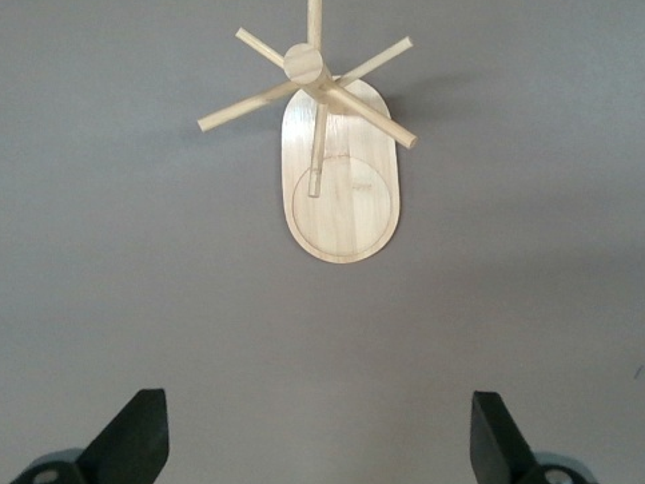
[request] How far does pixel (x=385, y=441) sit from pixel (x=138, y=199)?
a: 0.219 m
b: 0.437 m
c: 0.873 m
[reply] b: 0.437 m
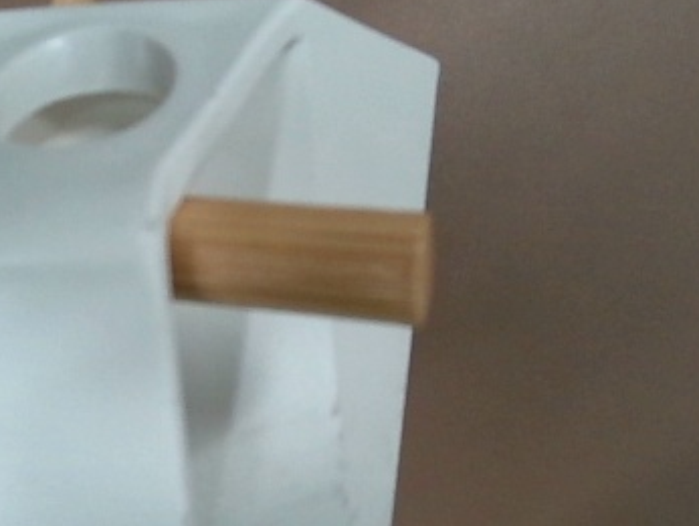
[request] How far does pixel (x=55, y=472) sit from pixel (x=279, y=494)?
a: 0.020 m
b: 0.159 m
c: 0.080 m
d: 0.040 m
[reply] d: 0.040 m
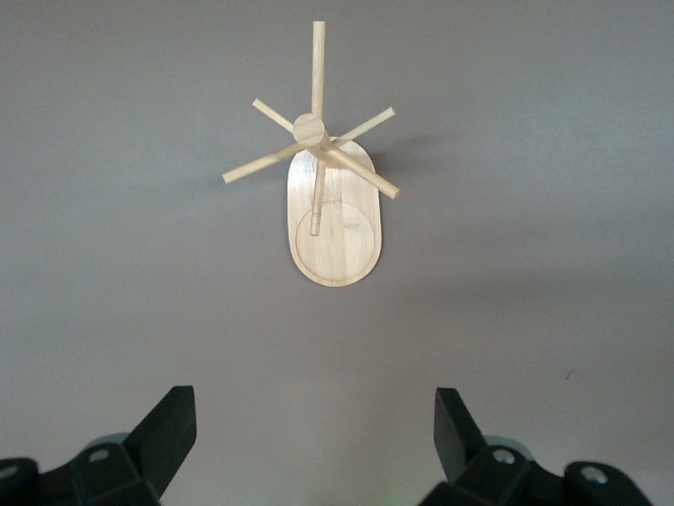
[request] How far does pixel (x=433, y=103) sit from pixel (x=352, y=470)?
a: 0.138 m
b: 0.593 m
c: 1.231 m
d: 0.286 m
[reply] b: 0.593 m
